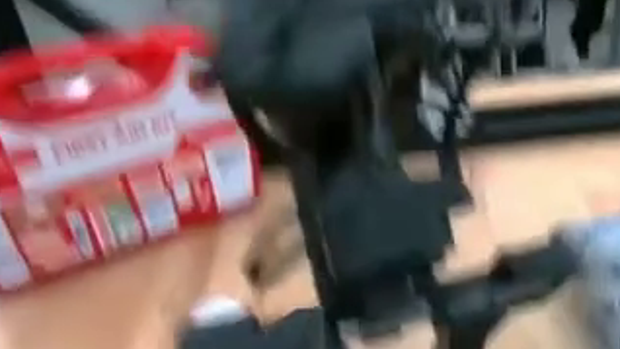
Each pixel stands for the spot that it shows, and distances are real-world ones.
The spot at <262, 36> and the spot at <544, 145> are 483 mm apart.
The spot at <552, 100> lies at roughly 712 mm from the camera.
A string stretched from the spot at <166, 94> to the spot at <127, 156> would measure 60 mm.
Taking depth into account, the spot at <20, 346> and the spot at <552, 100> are 584 mm apart.
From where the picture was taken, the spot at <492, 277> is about 285 mm away.
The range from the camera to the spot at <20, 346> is 494 mm.
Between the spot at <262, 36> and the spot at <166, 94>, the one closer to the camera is the spot at <262, 36>.
